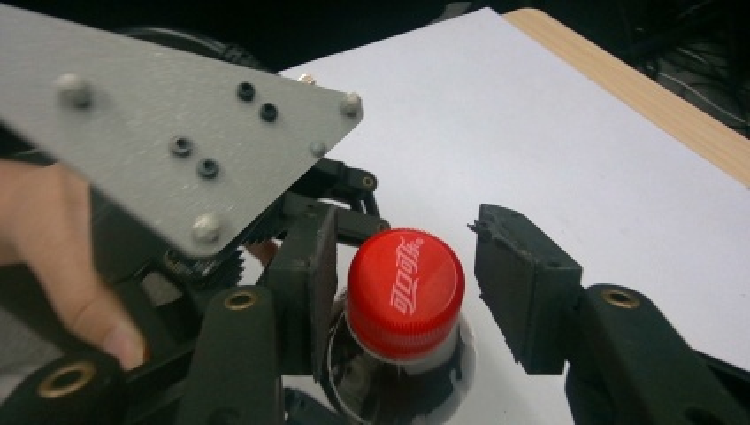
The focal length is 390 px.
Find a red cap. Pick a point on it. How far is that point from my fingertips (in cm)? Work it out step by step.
Where the fingertips would meet: pixel (404, 234), depth ≈ 11.2 cm
Red cap: pixel (407, 284), depth ≈ 8.5 cm
Forward = object depth - fingertip depth = 8.5 - 11.2 = -2.7 cm
Right of the fingertips ≈ -0.1 cm
Down from the fingertips ≈ 0.9 cm
Total distance = √(forward² + right² + down²) = √((-2.7)² + (-0.1)² + 0.9²) = 2.8 cm
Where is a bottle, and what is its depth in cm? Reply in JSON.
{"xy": [397, 378], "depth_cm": 12.7}
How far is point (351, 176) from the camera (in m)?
0.170
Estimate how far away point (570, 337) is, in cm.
8.8
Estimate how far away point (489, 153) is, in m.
0.396
